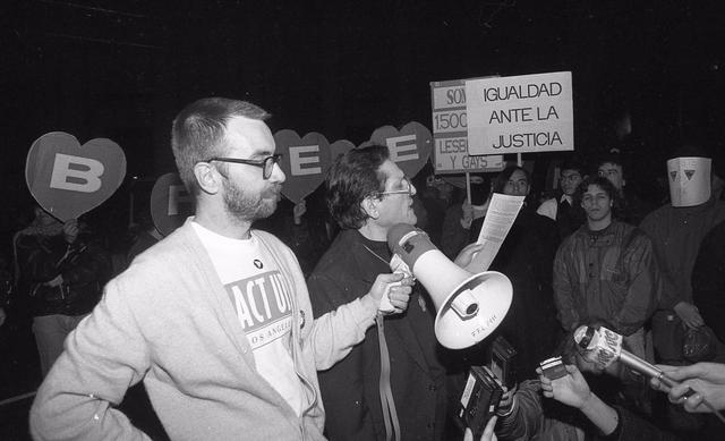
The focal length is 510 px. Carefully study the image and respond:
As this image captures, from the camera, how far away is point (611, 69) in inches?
467

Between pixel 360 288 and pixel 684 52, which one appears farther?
pixel 684 52

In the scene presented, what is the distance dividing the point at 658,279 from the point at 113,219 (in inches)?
381

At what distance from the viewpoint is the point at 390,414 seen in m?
2.27

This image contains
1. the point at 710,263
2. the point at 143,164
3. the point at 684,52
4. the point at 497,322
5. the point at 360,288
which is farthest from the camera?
the point at 143,164

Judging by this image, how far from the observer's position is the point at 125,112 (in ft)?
41.5

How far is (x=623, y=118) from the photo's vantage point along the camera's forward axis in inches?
472

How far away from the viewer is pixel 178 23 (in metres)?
12.4

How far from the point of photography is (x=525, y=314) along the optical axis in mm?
3848

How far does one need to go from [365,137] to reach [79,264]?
10134mm

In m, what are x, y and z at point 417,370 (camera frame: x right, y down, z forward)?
(0.26, 0.70, 2.41)

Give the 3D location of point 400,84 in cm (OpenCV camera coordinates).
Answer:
(103, -370, 1402)

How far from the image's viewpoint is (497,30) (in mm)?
12977

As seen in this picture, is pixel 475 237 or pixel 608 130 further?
pixel 608 130

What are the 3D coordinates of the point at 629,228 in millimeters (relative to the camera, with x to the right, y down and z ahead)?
(2070, 62, 3992)

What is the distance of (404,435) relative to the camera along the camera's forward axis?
235 cm

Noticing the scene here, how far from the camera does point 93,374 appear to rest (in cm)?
145

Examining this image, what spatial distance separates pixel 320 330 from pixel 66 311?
357cm

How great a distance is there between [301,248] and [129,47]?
349 inches

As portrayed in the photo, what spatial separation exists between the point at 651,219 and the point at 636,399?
229 centimetres

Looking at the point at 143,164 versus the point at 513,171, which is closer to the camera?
the point at 513,171

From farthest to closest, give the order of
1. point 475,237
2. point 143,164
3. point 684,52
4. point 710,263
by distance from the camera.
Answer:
1. point 143,164
2. point 684,52
3. point 475,237
4. point 710,263

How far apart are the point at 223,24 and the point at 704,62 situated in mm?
10590
